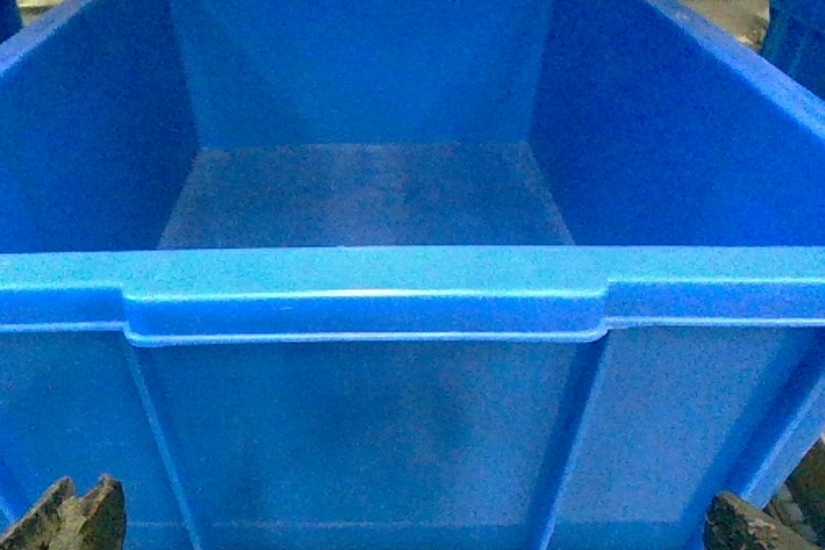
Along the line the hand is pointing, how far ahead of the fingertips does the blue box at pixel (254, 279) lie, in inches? 2.7
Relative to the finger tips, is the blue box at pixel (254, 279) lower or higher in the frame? higher
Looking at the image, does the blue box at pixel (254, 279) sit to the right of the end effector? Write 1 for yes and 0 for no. 0
